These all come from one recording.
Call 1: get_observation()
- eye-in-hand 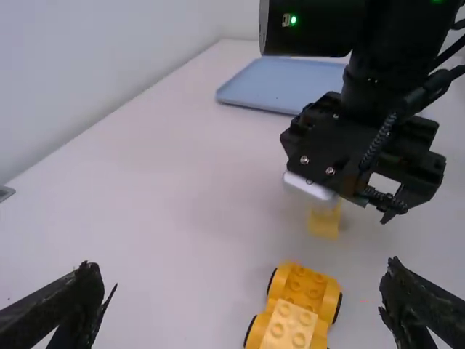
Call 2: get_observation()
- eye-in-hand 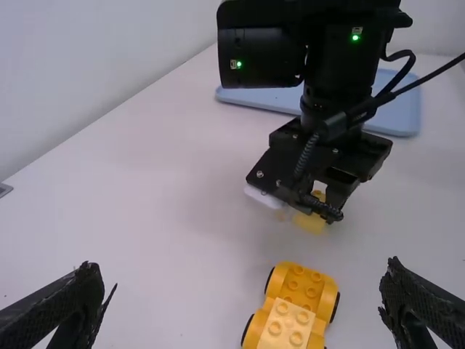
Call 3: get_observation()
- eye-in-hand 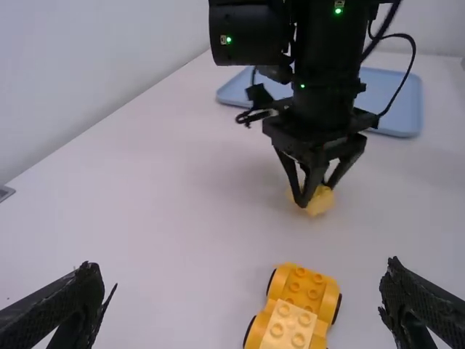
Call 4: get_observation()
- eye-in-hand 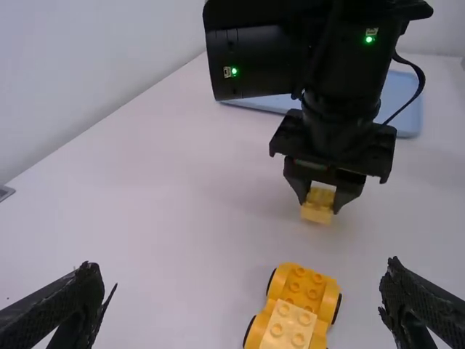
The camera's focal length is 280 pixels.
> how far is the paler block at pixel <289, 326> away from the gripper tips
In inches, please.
5.5 inches
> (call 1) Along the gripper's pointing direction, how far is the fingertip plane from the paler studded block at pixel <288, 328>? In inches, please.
2.6 inches
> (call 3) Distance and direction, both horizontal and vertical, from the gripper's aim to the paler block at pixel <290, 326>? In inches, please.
right by 1.5 inches; down by 4.5 inches
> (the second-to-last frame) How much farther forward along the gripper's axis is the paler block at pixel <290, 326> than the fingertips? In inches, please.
2.6 inches
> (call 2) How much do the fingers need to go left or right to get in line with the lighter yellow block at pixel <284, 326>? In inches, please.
right by 1.3 inches
